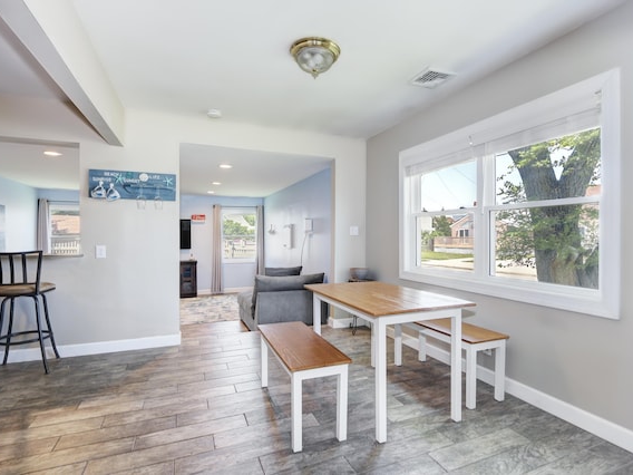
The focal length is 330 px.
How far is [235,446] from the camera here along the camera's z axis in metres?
1.88

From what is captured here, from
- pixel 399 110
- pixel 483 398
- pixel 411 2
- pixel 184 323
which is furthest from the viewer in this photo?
pixel 184 323

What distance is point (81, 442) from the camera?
1.93 meters

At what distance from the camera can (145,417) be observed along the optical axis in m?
2.20

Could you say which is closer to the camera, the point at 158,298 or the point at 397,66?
the point at 397,66

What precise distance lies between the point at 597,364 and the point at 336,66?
8.75ft

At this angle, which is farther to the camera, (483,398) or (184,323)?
(184,323)

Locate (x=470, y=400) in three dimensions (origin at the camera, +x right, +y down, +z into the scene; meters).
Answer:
(1.08, 1.14, 2.28)

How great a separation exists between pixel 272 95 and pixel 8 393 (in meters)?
3.19

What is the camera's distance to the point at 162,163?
355 centimetres

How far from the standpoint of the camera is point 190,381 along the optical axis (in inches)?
108

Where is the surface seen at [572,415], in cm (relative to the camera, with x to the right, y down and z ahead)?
(163, 113, 206)

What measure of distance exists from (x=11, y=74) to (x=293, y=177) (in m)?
3.84

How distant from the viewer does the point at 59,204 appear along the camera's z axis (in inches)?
287

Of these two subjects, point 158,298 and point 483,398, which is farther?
point 158,298

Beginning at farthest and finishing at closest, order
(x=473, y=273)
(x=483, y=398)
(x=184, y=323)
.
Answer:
1. (x=184, y=323)
2. (x=473, y=273)
3. (x=483, y=398)

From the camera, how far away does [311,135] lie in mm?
4197

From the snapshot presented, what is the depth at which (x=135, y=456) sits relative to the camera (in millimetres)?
1796

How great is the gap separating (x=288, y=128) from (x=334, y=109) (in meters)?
0.80

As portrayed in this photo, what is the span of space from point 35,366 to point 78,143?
213cm

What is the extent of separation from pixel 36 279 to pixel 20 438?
1.58 meters

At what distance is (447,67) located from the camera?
2.55 m

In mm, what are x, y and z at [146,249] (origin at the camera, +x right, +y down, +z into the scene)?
(-1794, 123, 3511)
